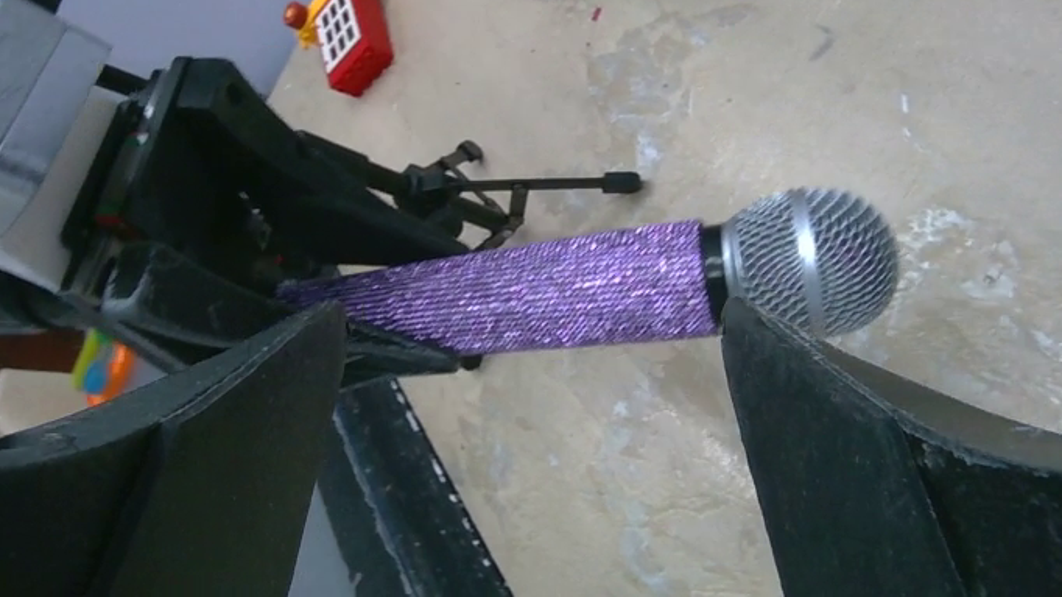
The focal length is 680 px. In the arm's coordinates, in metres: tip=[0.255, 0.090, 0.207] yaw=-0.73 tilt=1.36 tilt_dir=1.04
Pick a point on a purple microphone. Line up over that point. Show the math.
Purple microphone: pixel (636, 284)
Spot straight below the gripper: (856, 451)
Gap right in the image ~ -0.017 m
Gap up in the image ~ 0.041 m
Image right, in the arm's axes = (cos(yaw), sin(yaw)) = (cos(-0.73), sin(-0.73)) = (0.745, -0.667)
Image up, in the arm's axes = (-sin(yaw), cos(yaw)) = (0.667, 0.745)
Move = gap right * image right + gap up * image up = -0.017 * (0.745, -0.667) + 0.041 * (0.667, 0.745) = (0.015, 0.042) m
New position = tip + move = (0.255, 0.090) + (0.015, 0.042) = (0.270, 0.132) m
Length of the move = sqrt(0.015**2 + 0.042**2) = 0.045 m
Lined up before the move (within 0.02 m)? 0.045 >= 0.02, so no
